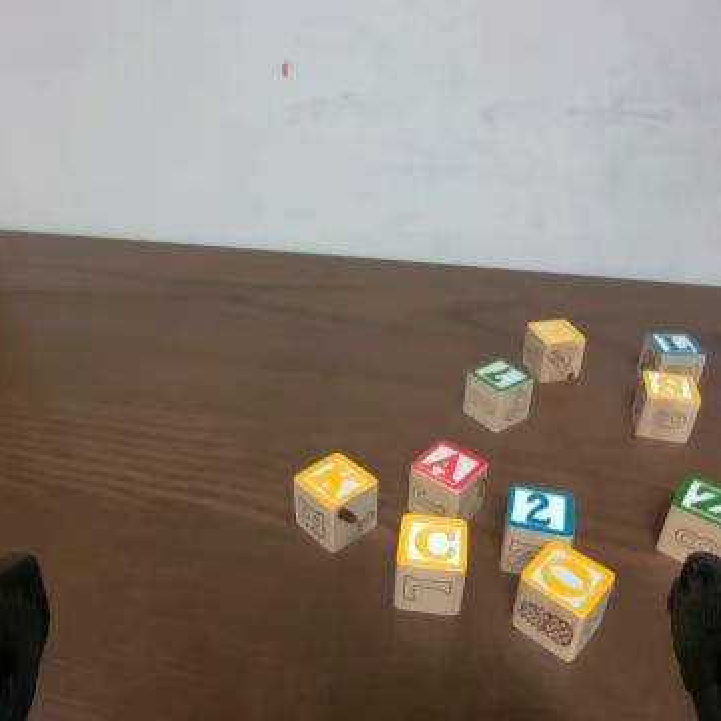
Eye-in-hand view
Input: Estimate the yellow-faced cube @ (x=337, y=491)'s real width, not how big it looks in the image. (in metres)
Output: 0.042
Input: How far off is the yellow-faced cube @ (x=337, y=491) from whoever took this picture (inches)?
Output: 12.1
